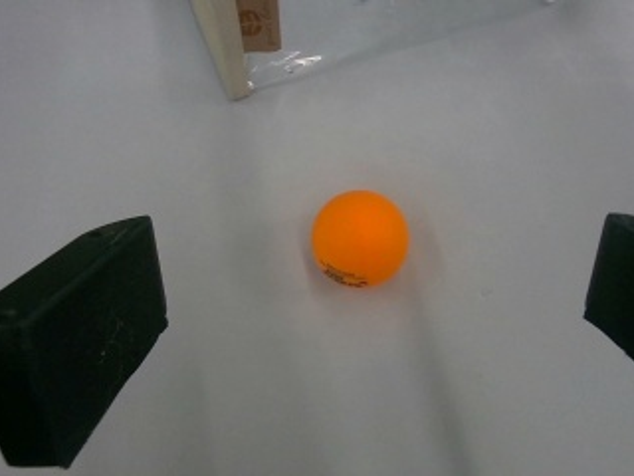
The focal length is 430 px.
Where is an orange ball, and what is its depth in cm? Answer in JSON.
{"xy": [361, 238], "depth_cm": 16.1}
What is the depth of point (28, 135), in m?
0.221
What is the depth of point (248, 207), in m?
0.205
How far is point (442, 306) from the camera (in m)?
0.189
